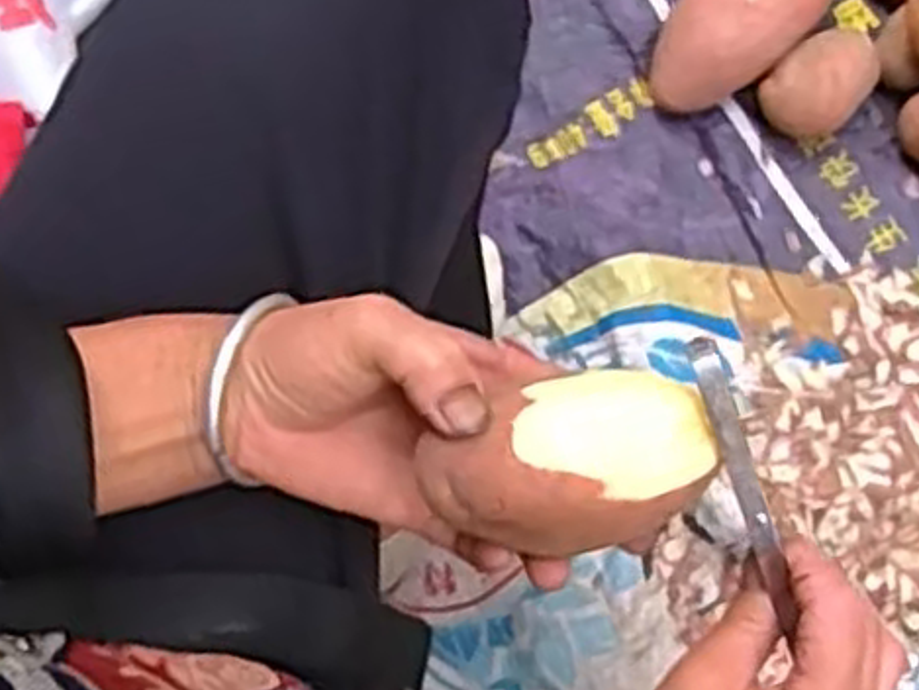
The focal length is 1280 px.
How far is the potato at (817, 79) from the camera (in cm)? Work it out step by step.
Endpoints: (774, 130), (870, 37)
True size ≈ 8.9 cm
Size in the image = √((870 − 774)² + (130 − 37)²) = 134 px
Distance = focal length × true size ÷ size in the image = 1280 × 8.9 ÷ 134 = 85.0 cm
